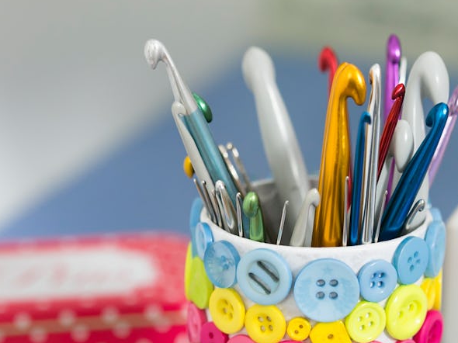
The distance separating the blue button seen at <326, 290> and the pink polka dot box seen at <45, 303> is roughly 19.1 cm.
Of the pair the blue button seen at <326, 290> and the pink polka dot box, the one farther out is the pink polka dot box.
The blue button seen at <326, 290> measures 1.8 cm across.
